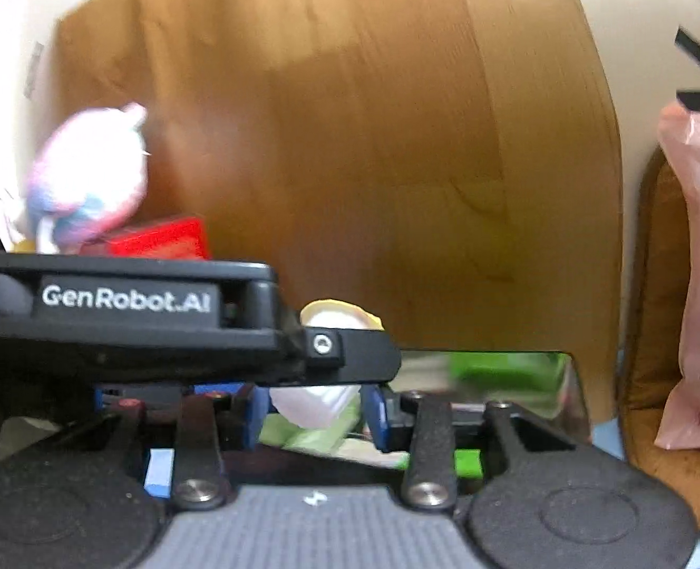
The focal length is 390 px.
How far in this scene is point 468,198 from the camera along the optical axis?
269 millimetres

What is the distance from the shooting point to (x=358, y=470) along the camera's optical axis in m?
0.160

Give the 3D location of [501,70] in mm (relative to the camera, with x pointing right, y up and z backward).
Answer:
(106, 144, -225)

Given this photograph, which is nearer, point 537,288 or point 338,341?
point 338,341

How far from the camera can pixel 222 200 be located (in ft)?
1.187

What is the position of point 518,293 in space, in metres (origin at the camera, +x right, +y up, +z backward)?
(0.132, -0.007, -0.288)

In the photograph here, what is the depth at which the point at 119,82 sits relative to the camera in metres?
0.369

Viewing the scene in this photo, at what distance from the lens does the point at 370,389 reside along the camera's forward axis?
0.371 feet

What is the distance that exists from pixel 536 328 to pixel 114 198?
398 millimetres

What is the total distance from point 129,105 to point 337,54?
0.898ft

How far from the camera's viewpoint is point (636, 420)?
9.35 inches

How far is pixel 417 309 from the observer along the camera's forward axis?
1.064 feet

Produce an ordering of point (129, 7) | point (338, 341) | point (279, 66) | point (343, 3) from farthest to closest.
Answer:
point (129, 7) → point (279, 66) → point (343, 3) → point (338, 341)

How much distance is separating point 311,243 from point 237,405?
0.248 meters

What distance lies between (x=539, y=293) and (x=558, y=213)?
0.213 ft

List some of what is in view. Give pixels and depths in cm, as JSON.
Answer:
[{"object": "cup", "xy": [322, 397], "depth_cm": 13.5}, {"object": "plush toy", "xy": [85, 183], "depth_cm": 29.4}]

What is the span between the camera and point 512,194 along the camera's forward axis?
0.839 ft
